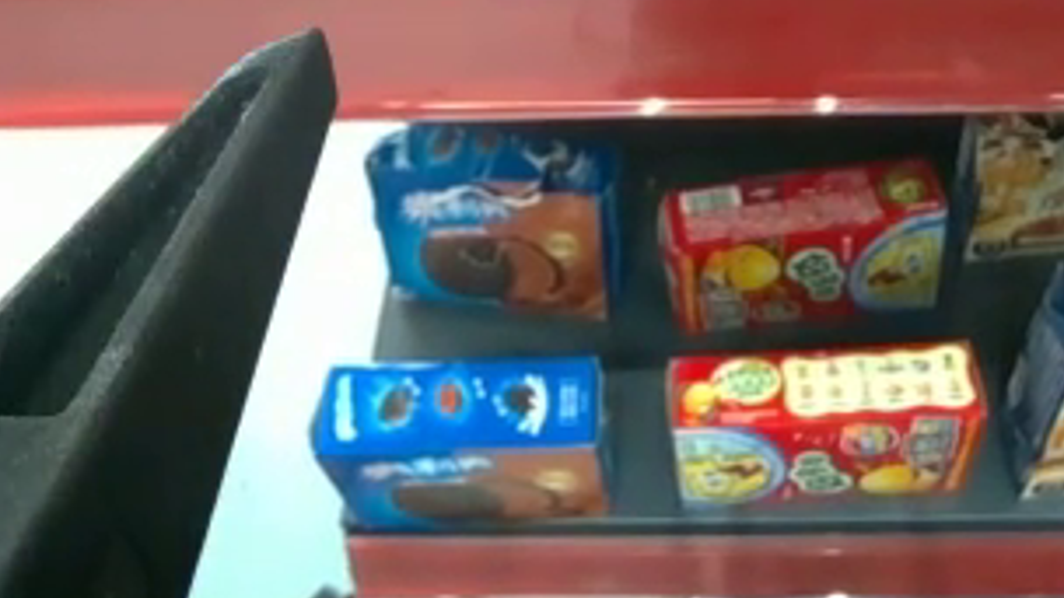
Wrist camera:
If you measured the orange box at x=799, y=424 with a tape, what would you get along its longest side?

142 millimetres

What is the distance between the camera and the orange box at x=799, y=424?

521 millimetres

